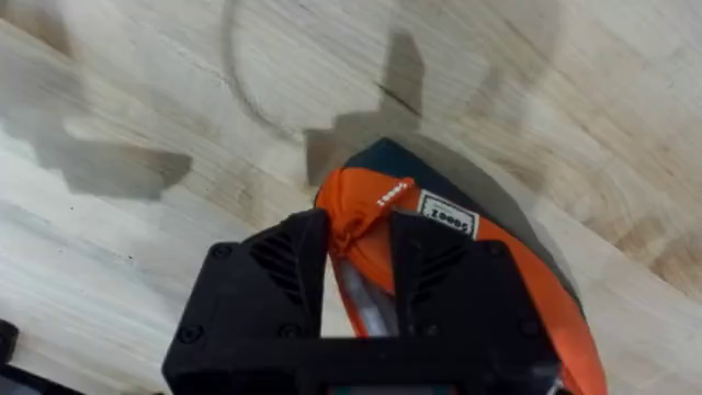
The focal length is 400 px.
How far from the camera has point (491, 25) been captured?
20.9cm

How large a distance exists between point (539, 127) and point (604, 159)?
0.155 ft

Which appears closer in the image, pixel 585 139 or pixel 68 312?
pixel 585 139

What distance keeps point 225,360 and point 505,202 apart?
0.206 m

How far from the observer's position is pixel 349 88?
0.232 m

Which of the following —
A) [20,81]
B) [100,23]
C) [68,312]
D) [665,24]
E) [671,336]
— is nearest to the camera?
[665,24]

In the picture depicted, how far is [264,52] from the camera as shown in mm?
225

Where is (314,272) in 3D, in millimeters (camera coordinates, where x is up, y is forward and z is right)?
(-33, 163, -17)

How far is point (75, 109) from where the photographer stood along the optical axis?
0.825 feet

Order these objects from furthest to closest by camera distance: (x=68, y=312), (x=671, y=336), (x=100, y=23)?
(x=68, y=312), (x=671, y=336), (x=100, y=23)

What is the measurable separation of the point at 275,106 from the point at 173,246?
14.5cm

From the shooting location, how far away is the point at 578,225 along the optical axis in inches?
10.55

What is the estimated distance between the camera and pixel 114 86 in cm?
24.2

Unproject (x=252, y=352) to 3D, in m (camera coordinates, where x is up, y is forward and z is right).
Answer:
(-0.046, 0.114, -0.029)

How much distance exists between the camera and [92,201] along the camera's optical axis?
289 millimetres

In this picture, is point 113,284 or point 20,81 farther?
point 113,284

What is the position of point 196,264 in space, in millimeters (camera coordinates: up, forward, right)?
(-57, 314, -124)

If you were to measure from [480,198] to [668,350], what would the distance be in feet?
0.718

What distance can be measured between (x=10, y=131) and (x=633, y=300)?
0.452 meters

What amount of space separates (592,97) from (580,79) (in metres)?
0.013

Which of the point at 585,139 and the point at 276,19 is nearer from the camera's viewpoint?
the point at 276,19

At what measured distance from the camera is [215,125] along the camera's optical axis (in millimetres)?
250

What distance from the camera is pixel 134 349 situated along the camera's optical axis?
1.240 ft
